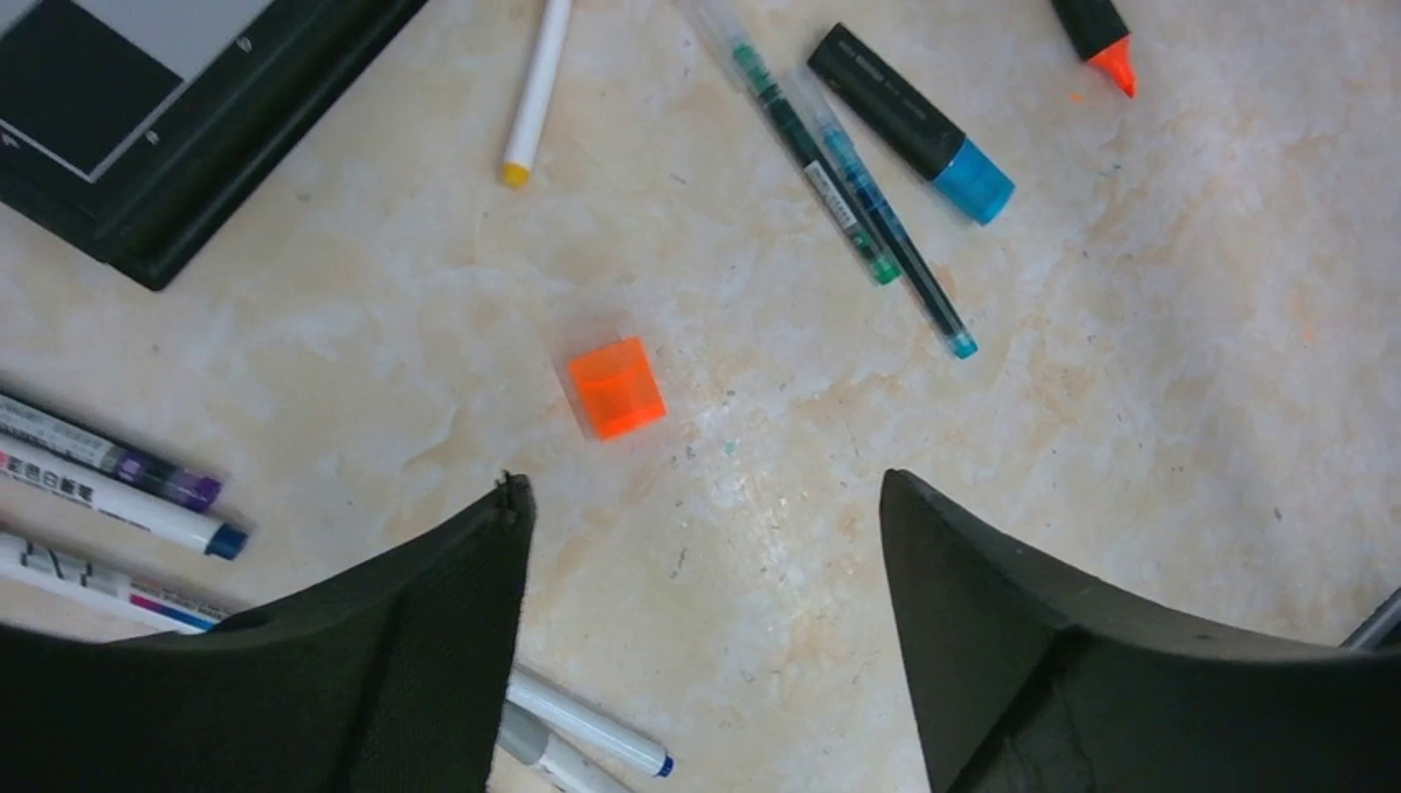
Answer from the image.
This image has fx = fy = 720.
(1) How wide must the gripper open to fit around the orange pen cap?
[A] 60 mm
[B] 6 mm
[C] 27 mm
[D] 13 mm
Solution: [C] 27 mm
